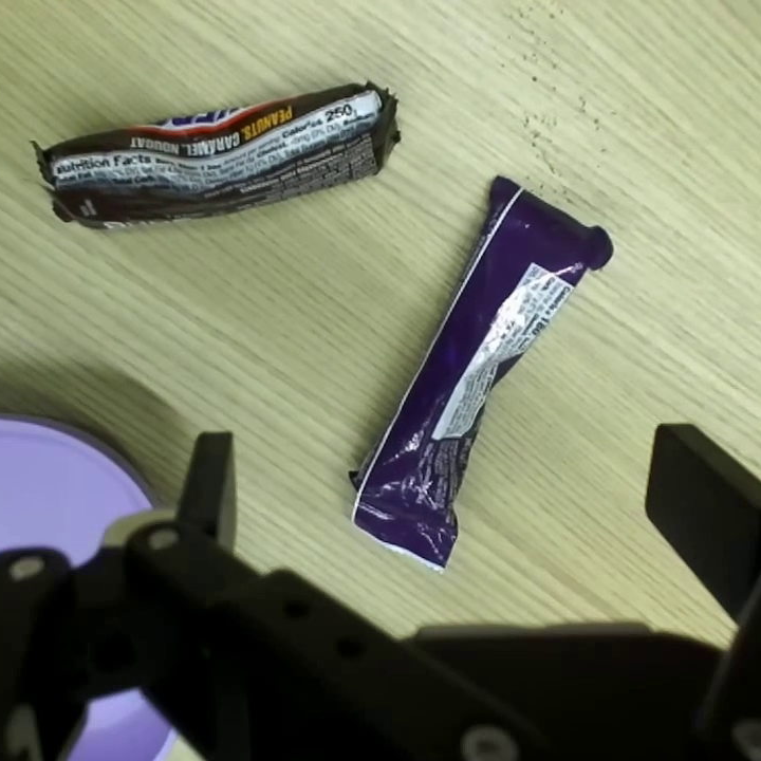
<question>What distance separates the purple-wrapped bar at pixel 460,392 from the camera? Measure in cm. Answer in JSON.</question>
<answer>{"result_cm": 27.6}</answer>
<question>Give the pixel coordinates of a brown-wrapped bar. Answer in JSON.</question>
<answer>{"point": [217, 159]}</answer>
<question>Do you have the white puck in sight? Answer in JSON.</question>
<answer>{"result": false}</answer>
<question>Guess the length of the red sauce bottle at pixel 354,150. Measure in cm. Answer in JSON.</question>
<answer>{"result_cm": null}</answer>
